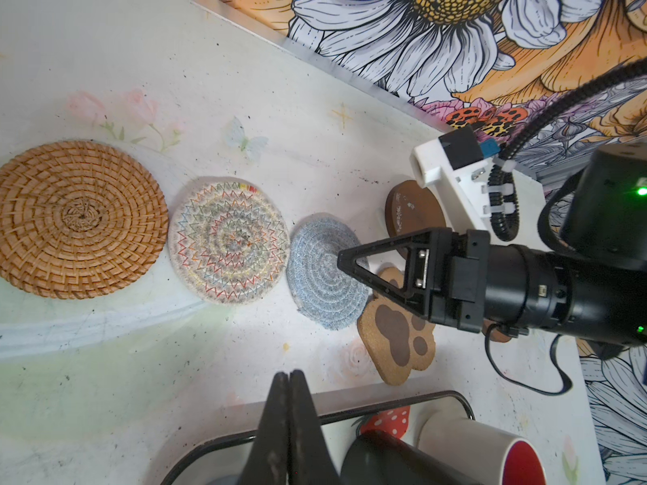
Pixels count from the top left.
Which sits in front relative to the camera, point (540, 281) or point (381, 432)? point (540, 281)
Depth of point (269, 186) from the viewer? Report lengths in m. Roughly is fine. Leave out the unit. 0.27
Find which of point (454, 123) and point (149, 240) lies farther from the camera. point (454, 123)
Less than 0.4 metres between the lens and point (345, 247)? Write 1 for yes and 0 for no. 1
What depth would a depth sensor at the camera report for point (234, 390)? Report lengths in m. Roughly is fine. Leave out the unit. 0.22
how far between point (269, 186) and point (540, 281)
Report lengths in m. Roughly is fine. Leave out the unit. 0.23
